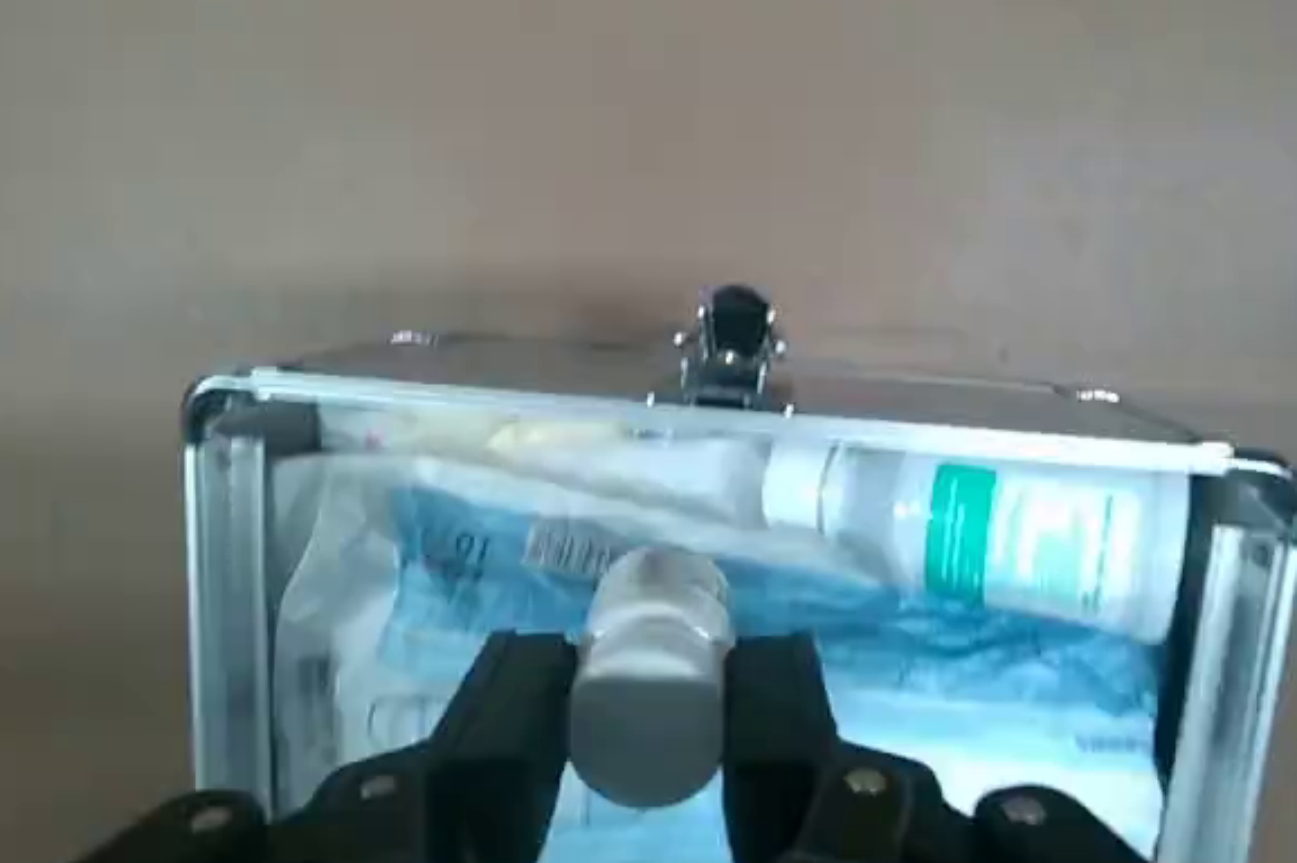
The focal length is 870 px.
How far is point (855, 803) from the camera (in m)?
0.095
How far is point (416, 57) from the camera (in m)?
0.305
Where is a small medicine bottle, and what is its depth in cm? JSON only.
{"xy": [648, 641], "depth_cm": 13.0}
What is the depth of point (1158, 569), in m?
0.197
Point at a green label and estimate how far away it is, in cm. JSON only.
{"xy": [992, 531], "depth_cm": 20.3}
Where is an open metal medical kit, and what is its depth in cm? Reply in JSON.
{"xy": [221, 531], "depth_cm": 21.0}
